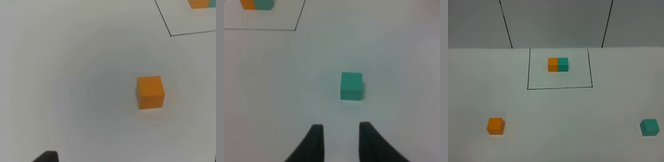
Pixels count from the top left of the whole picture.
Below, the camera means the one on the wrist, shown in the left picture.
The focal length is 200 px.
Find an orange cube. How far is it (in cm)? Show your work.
Location: (150, 91)
Edges: (148, 76), (152, 108)
Span in pixels = sqrt((152 - 148)**2 + (108 - 76)**2) = 32 px
Actual span ~ 5.3 cm
Distance from the camera = focal length * actual span / span in pixels = 200 * 5.3 / 32 = 33.1 cm
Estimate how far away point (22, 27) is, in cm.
43.7
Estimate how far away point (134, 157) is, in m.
0.290
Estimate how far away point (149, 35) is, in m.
0.433
